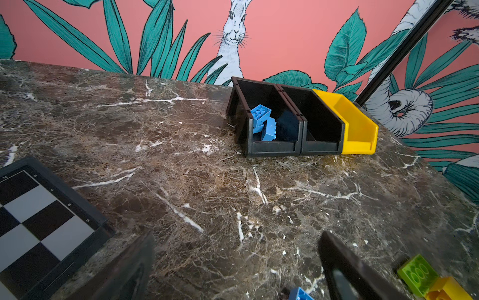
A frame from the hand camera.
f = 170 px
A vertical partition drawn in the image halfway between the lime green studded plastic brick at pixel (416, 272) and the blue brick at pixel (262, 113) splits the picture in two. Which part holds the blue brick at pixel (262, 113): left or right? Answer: left
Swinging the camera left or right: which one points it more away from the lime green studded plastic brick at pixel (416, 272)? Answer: left
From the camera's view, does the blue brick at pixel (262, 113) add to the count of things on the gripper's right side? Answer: yes
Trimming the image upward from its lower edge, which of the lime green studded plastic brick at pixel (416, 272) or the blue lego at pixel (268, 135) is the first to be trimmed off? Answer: the lime green studded plastic brick
